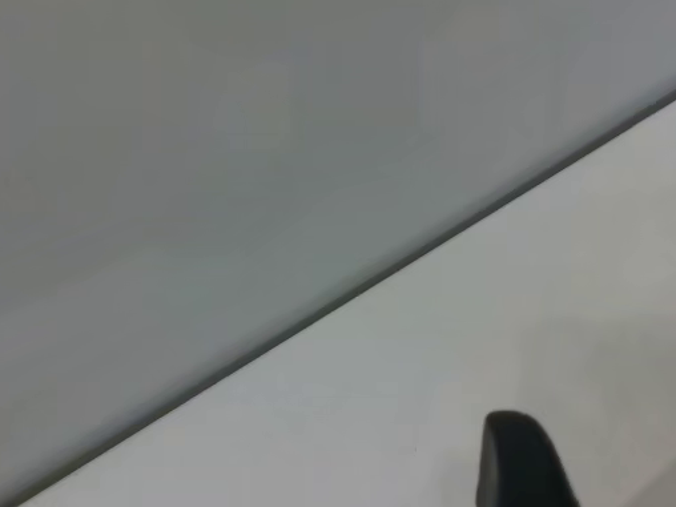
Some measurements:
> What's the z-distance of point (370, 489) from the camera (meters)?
0.370 m
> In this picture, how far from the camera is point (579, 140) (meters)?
0.505 m
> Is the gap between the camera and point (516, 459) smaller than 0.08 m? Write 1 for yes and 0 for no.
0
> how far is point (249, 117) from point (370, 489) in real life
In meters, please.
0.179 m
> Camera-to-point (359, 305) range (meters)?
0.428 m
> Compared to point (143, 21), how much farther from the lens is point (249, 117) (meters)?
0.058 m
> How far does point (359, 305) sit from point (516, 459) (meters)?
0.322 m
